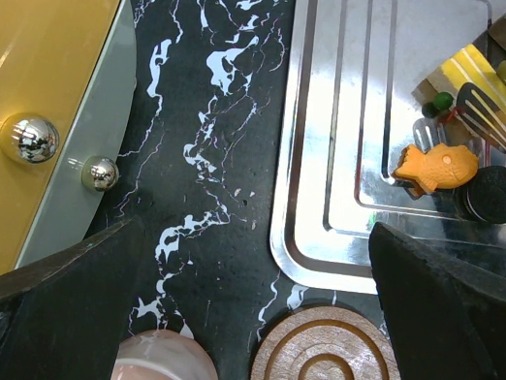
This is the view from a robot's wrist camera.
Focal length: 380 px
Best lateral move for the gripper to clear the orange fish-shaped sweet: left.
From the jaws, the dark round biscuit is off to the right as seen in the photo.
